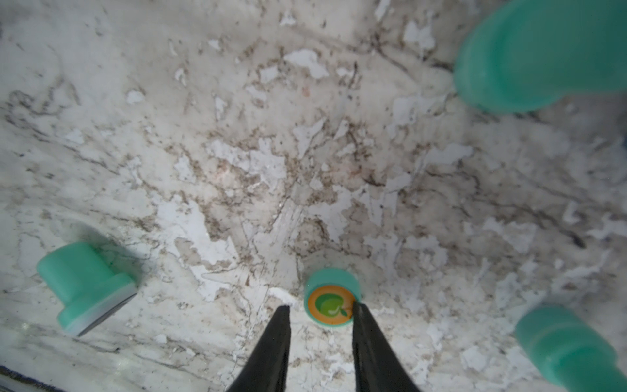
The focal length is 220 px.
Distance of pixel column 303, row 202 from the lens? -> about 3.5 in
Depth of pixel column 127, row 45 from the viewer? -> about 2.9 in
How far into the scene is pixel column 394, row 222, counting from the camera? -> about 3.5 in
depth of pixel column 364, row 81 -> about 2.8 in
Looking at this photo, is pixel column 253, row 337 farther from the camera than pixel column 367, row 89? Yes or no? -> yes
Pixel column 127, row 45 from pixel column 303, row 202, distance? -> about 3.1 in
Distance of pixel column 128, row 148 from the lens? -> about 3.5 in
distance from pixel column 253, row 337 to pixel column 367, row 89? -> about 5.0 in
